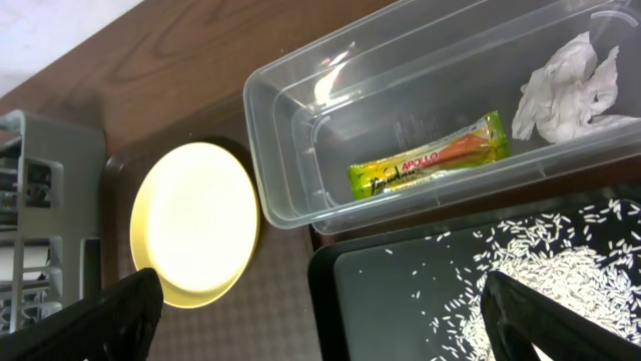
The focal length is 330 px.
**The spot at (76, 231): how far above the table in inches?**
1.6 in.

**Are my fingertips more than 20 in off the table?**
No.

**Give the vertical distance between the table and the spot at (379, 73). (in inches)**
0.7 in.

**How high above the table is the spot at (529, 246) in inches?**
0.0 in.

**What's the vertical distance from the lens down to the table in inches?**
12.1 in.

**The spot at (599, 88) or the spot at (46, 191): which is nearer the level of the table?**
The spot at (599, 88).

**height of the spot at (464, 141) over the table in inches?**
0.8 in.

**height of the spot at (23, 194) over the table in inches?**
3.8 in.

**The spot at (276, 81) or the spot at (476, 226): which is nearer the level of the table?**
The spot at (476, 226).

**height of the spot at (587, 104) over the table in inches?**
0.8 in.

